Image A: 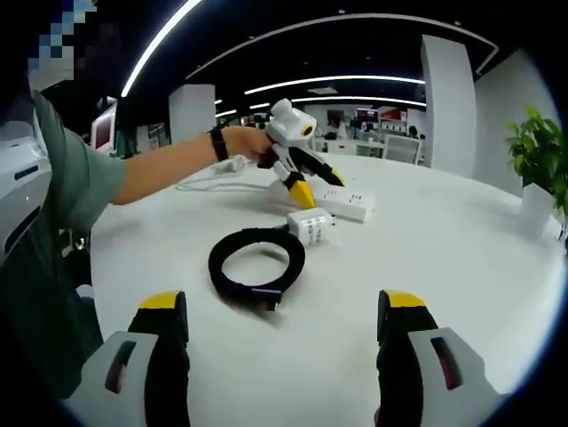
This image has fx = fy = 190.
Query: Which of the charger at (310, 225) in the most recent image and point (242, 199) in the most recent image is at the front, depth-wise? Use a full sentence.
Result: When the charger at (310, 225) in the most recent image and point (242, 199) in the most recent image are compared by distance to the camera, the closer is the charger at (310, 225) in the most recent image.
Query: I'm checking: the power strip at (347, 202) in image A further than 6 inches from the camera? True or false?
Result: True
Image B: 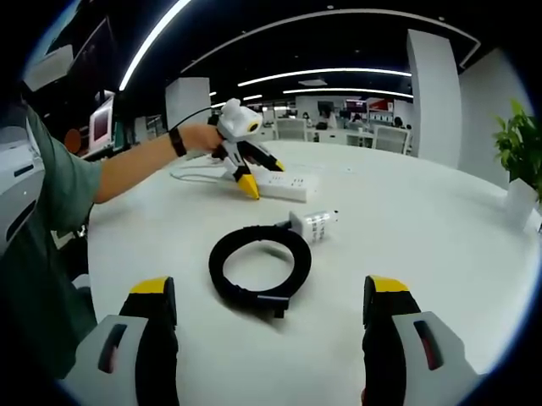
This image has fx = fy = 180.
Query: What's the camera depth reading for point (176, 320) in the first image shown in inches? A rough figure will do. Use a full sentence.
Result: Measured from the camera, point (176, 320) in the first image shown is 3 inches away.
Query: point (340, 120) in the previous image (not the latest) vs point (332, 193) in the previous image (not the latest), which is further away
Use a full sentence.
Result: Of the two, point (340, 120) in the previous image (not the latest) and point (332, 193) in the previous image (not the latest), the farther is point (340, 120) in the previous image (not the latest).
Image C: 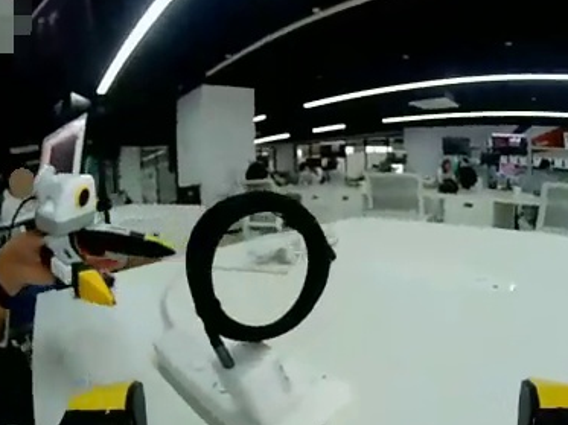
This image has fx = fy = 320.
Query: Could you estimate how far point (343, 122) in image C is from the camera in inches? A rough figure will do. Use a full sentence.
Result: Relative to the camera, point (343, 122) in image C sits at a depth of 214 inches.
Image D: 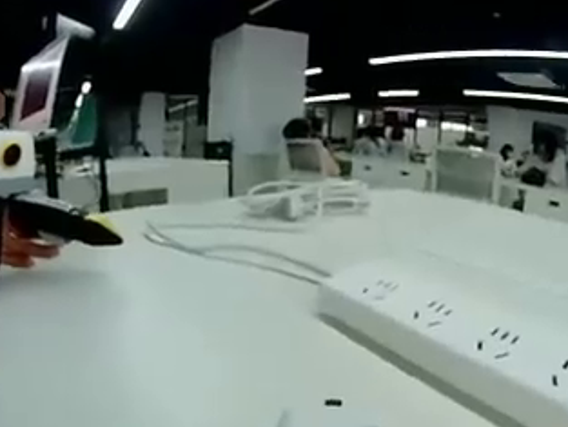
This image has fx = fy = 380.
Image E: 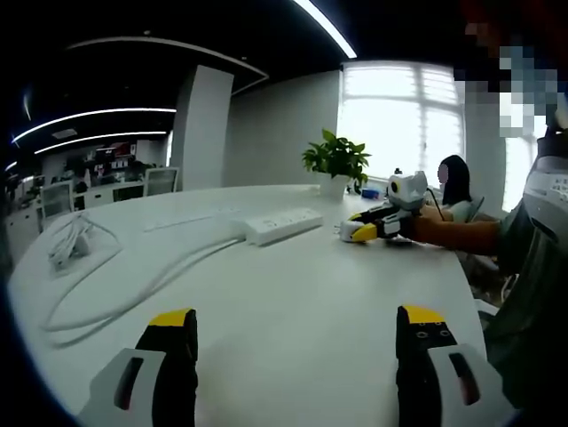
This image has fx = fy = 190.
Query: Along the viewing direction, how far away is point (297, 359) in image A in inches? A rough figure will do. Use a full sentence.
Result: Looking through the camera, point (297, 359) in image A is about 4 inches away.
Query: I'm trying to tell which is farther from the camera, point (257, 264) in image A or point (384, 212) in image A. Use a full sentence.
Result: Of the pair point (257, 264) in image A and point (384, 212) in image A, the one farther out is point (384, 212) in image A.
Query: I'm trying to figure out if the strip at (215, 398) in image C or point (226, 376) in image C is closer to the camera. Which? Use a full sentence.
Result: Comparing the strip at (215, 398) in image C with point (226, 376) in image C, the nearer to the camera is point (226, 376) in image C.
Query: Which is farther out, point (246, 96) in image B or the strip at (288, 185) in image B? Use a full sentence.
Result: Measured from the camera, the farther of point (246, 96) in image B and the strip at (288, 185) in image B is point (246, 96) in image B.
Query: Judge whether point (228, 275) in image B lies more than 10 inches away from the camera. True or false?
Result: False
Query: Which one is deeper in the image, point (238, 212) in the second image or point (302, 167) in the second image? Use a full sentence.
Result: Between point (302, 167) in the second image and point (238, 212) in the second image, the object deeper in the scene is point (302, 167) in the second image.
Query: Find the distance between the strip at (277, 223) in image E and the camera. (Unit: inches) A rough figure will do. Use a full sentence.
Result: From where the picture was taken, the strip at (277, 223) in image E is about 14 inches away.
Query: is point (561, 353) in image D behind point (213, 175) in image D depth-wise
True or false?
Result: False
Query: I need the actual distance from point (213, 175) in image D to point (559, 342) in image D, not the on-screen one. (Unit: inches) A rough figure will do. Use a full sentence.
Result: Point (559, 342) in image D lies at a distance from point (213, 175) in image D of about 88 inches.
